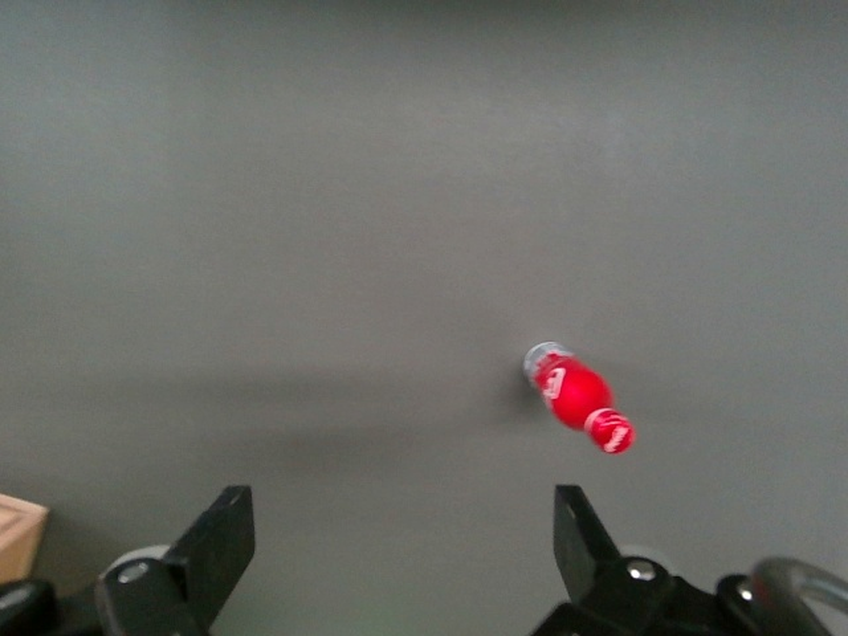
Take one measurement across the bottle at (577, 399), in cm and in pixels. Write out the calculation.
Physical span ≈ 4.8 cm
Edges: (558, 419), (600, 377)
Apparent span = sqrt((600 - 558)^2 + (419 - 377)^2) = 59 px
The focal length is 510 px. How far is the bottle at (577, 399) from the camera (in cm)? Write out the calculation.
Depth = focal length * physical span / apparent span = 510 * 4.8 / 59 = 41.5 cm
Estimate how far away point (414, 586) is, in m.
0.573
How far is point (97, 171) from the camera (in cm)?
48.3
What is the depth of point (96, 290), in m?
0.501
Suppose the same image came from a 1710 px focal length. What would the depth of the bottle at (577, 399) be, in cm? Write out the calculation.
Depth = focal length * physical span / apparent span = 1710 * 4.8 / 59 = 139.1 cm
